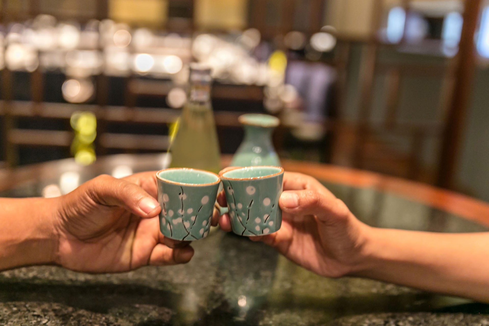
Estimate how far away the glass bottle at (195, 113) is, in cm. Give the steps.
Endpoints: (201, 63), (193, 167)
Real size ~ 21.7 cm
Apparent size = sqrt((201 - 193)**2 + (167 - 63)**2) = 104 px
Focal length ~ 410 px
Distance from the camera = focal length * real size / apparent size = 410 * 21.7 / 104 = 85.5 cm
